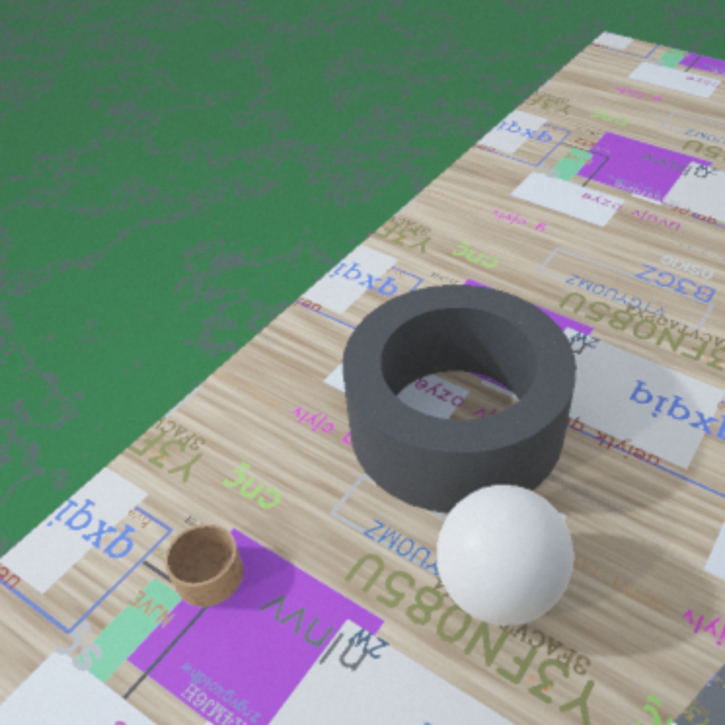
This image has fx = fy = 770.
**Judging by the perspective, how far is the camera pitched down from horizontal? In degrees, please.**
45 deg

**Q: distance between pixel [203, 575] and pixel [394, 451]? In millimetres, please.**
102 millimetres

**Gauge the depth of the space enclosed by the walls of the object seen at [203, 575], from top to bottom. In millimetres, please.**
16 millimetres

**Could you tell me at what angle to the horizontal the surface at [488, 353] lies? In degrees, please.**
90 deg

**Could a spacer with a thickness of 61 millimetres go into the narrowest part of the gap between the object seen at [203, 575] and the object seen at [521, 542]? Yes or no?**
yes

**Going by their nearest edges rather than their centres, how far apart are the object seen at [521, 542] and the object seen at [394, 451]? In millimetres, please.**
12 millimetres

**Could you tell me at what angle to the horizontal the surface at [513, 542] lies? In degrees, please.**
22 deg

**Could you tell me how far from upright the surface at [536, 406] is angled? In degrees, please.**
90 deg

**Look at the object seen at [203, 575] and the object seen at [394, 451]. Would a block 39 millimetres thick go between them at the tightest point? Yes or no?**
yes

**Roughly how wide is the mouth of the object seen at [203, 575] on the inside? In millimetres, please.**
28 millimetres

